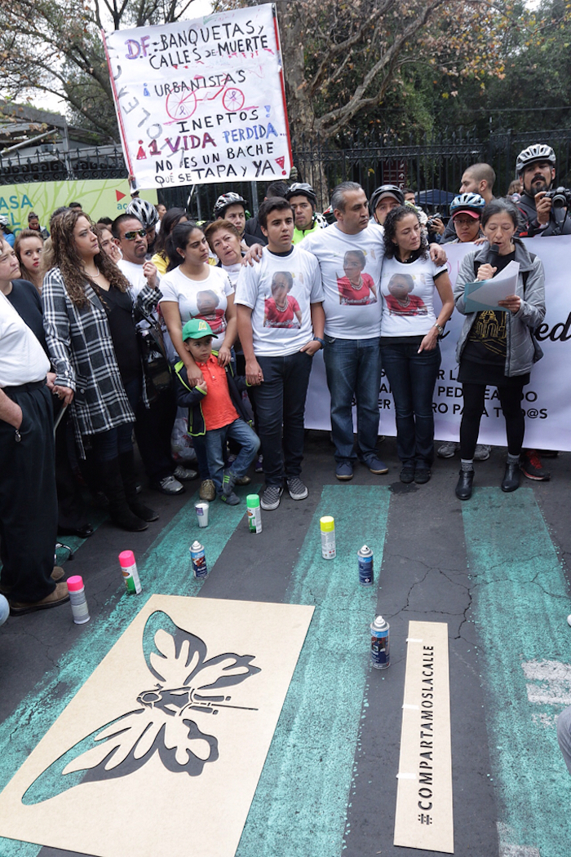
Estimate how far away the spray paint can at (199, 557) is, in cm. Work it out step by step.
Edge pixels: (195, 540), (201, 578)
True size: about 22.1 cm
Apparent size = sqrt((201 - 195)^2 + (578 - 540)^2) = 38 px
Focal length: about 640 px
Distance = focal length * true size / apparent size = 640 * 22.1 / 38 = 372.2 cm
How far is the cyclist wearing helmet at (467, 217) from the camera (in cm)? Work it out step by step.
Edge pixels: (467, 192), (467, 242)
True size: about 35.0 cm
Apparent size = 242 - 192 = 50 px
Distance = focal length * true size / apparent size = 640 * 35.0 / 50 = 448.0 cm
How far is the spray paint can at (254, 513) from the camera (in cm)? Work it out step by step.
Edge pixels: (252, 493), (255, 532)
True size: about 25.4 cm
Apparent size = sqrt((255 - 252)^2 + (532 - 493)^2) = 39 px
Distance = focal length * true size / apparent size = 640 * 25.4 / 39 = 416.8 cm
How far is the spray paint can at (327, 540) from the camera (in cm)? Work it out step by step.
Edge pixels: (326, 516), (329, 559)
True size: about 25.4 cm
Apparent size = sqrt((329 - 326)^2 + (559 - 516)^2) = 43 px
Distance = focal length * true size / apparent size = 640 * 25.4 / 43 = 378.0 cm
